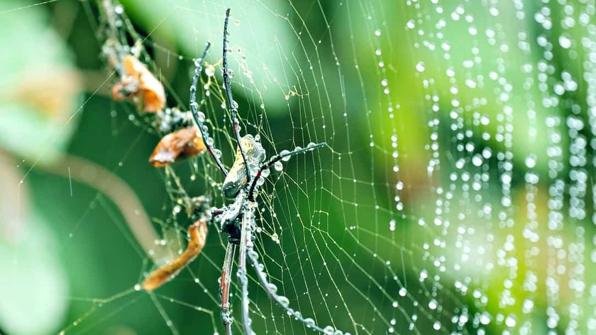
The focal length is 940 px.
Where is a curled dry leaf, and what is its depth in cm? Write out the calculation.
Position in the image: (180, 260)
Edges: (148, 290), (207, 227)
Span in pixels = sqrt((207 - 148)^2 + (290 - 227)^2) = 86 px
True span ≈ 2.1 cm
Distance = focal length * true span / span in pixels = 940 * 2.1 / 86 = 23.0 cm
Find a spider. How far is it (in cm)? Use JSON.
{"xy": [242, 239], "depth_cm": 19.0}
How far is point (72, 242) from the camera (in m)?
0.29
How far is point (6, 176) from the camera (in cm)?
26.1
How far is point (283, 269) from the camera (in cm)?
24.9
